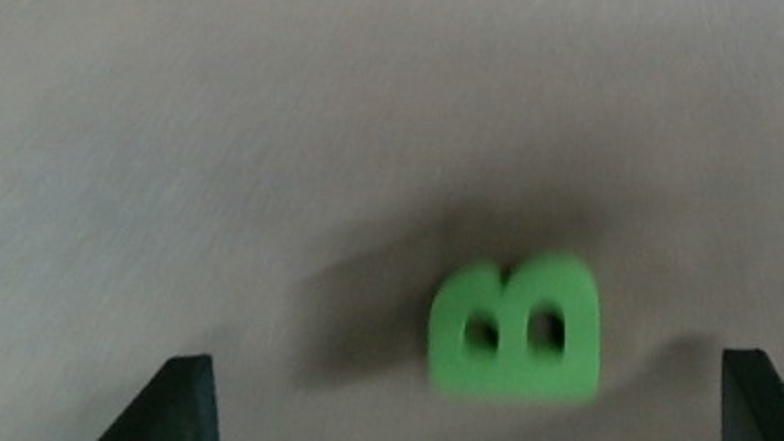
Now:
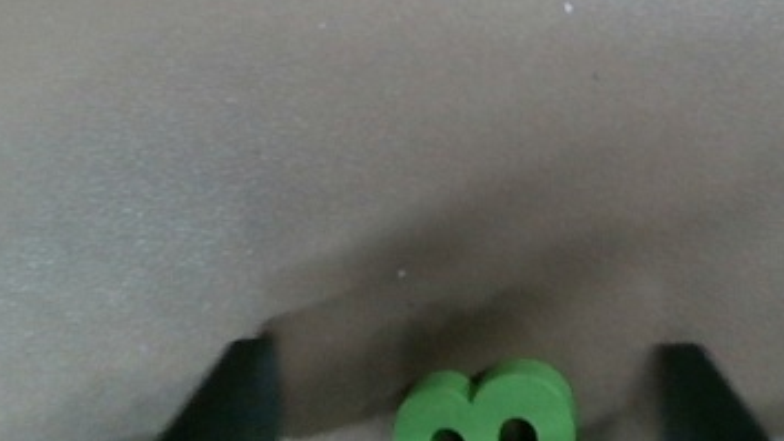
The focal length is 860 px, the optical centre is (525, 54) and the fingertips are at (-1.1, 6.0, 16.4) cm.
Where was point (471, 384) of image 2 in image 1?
[503, 271]
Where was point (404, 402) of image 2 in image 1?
[439, 289]
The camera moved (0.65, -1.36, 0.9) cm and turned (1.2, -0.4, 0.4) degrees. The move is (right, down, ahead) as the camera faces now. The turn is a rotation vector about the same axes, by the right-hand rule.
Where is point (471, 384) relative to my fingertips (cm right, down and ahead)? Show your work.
Match in image 1: (503, 271)
Lens distortion: small
With the camera's turn undone = (503, 271) rotated by (-1.2, 0.4, -0.4) degrees = (510, 290)
Parallax in y = 290 - 384 = -94 px
Pixels from centre = 290 - 54 = 236 px
Depth = (focal length * move down - pixels from centre * move ahead) / parallax = (860 * (-1.36) - 236 * 0.9) / (-94) = (-1169.6 - 212.4) / (-94) = -1382 / (-94) = 14.7 cm
Right of the camera = (x - centre x) * depth / focal length = (471 - 525) * 14.7 / 860 = -0.9 cm
Down from the camera = (y - centre y) * depth / focal length = (384 - 54) * 14.7 / 860 = 5.6 cm
Offset = (right, down, depth) - fingertips = (-0.9, 5.6, 14.7) - (-1.1, 6.0, 16.4) = (0.2, -0.4, -1.7) cm
Is that point where the fingertips would close? yes
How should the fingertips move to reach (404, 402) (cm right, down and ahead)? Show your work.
Match in image 1: (439, 289)
Lens distortion: small
With the camera's turn undone = (439, 289) rotated by (-1.2, 0.4, -0.4) degrees = (446, 309)
Parallax in y = 309 - 402 = -93 px
Pixels from centre = 309 - 54 = 255 px
Depth = (focal length * move down - pixels from centre * move ahead) / parallax = (860 * (-1.36) - 255 * 0.9) / (-93) = (-1169.6 - 229.5) / (-93) = -1399.1 / (-93) = 15.0 cm
Right of the camera = (x - centre x) * depth / focal length = (404 - 525) * 15.0 / 860 = -2.1 cm
Down from the camera = (y - centre y) * depth / focal length = (402 - 54) * 15.0 / 860 = 6.1 cm
Offset = (right, down, depth) - fingertips = (-2.1, 6.1, 15.0) - (-1.1, 6.0, 16.4) = (-1.0, 0.1, -1.4) cm
Is that point where the fingertips would close? yes
